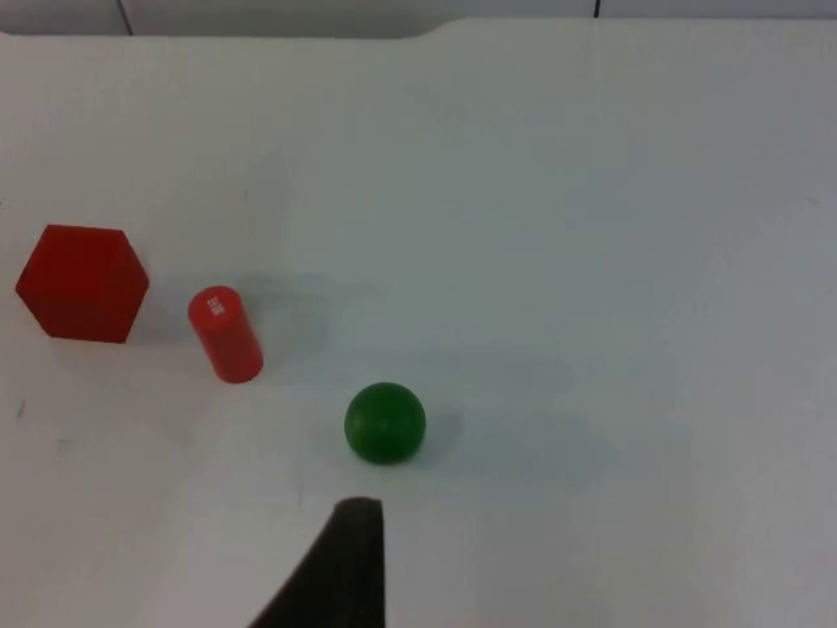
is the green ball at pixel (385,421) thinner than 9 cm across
yes
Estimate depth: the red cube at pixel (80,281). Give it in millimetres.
453 mm
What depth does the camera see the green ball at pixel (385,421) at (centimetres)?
41.0 cm
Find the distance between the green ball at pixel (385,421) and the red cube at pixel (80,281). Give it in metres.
0.193 m
